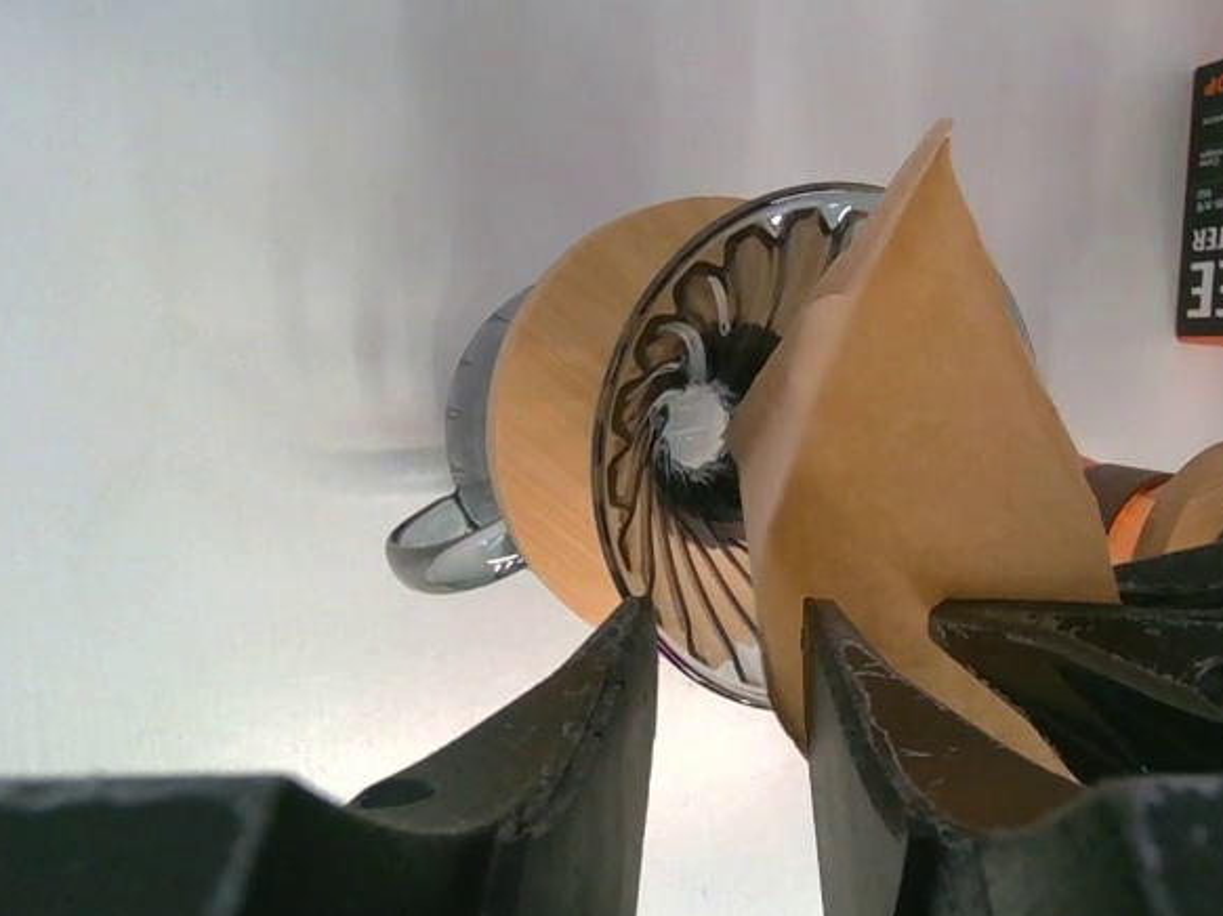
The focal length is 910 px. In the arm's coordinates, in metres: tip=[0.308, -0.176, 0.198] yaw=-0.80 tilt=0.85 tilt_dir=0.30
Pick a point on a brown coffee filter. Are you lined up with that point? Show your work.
Brown coffee filter: at (915, 494)
Spot straight below the gripper: (650, 574)
Error right in the picture: about 0.033 m
Error up in the picture: about 0.018 m
Picture right, in the arm's axes = (cos(yaw), sin(yaw)) = (cos(-0.80), sin(-0.80)) = (0.697, -0.717)
Picture up, in the arm's axes = (-sin(yaw), cos(yaw)) = (0.717, 0.697)
Move = error right * picture right + error up * picture up = 0.033 * (0.697, -0.717) + 0.018 * (0.717, 0.697) = (0.036, -0.011) m
New position = tip + move = (0.308, -0.176) + (0.036, -0.011) = (0.344, -0.187) m
Length of the move = sqrt(0.036^2 + (-0.011)^2) = 0.038 m
Lined up (within 0.02 m)? 0.038 >= 0.02, so no
